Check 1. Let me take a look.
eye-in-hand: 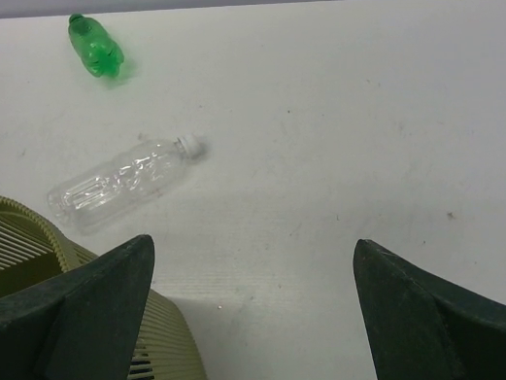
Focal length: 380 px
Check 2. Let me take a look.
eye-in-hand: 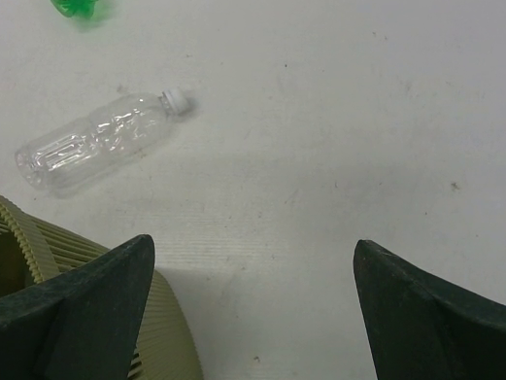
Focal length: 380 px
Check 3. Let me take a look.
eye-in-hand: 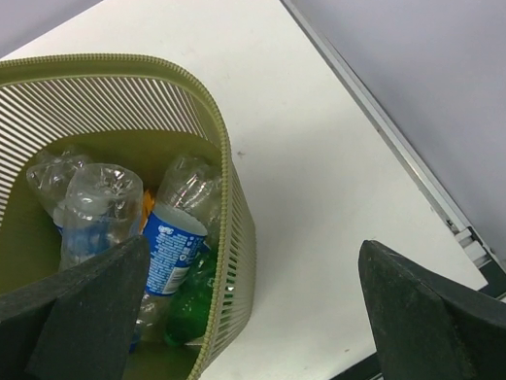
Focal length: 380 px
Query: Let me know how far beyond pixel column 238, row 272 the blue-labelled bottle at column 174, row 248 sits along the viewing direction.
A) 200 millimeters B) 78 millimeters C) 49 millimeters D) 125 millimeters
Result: B
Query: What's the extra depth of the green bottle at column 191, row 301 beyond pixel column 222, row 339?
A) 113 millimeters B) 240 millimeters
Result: A
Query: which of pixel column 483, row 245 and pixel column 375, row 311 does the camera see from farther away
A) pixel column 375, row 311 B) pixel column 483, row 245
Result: B
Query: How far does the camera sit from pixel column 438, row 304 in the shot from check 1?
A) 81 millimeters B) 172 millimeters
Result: A
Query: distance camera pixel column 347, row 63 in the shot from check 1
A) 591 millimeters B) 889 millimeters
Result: A
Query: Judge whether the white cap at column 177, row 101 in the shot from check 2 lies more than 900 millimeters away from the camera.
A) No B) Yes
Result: A
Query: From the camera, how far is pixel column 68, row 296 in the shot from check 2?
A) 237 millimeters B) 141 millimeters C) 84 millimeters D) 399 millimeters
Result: C
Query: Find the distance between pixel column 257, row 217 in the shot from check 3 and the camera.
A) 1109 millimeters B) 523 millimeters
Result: B
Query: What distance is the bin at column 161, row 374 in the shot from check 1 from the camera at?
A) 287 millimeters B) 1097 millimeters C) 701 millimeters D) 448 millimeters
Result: A
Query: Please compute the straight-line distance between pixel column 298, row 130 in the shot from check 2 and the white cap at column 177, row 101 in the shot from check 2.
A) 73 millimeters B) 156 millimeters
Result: B
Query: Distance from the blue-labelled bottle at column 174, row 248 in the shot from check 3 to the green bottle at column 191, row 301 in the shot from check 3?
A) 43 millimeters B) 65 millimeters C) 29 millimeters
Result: B
